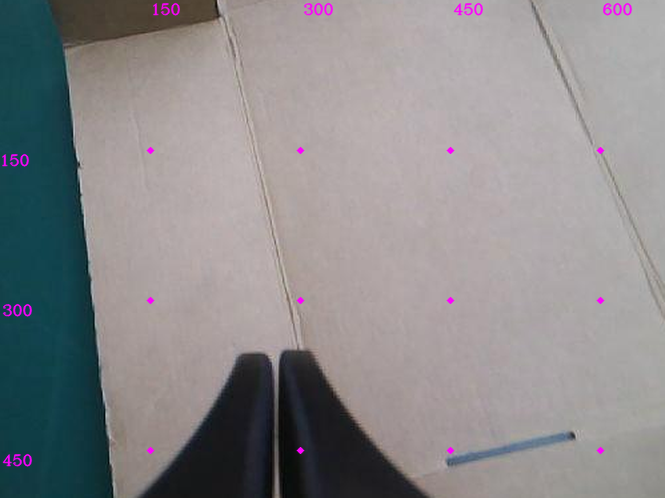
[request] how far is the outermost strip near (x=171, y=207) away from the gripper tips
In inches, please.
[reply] 9.7
